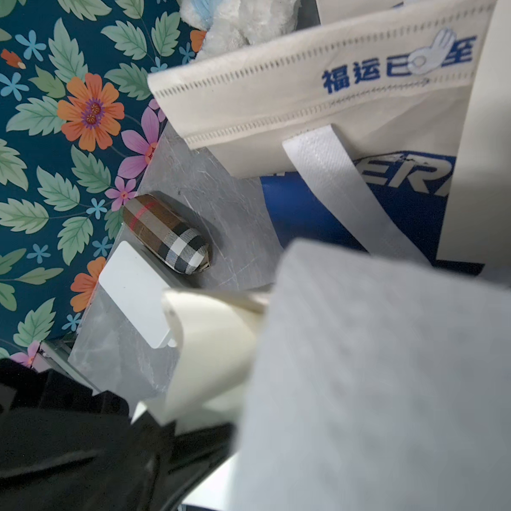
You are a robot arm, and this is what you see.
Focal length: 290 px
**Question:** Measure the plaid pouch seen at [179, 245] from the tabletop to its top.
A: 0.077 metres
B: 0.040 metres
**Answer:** B: 0.040 metres

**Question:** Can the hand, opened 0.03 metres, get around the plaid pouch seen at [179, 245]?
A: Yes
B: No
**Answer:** B: No

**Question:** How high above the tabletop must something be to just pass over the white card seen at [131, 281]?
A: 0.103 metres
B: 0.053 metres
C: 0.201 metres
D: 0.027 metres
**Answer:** B: 0.053 metres

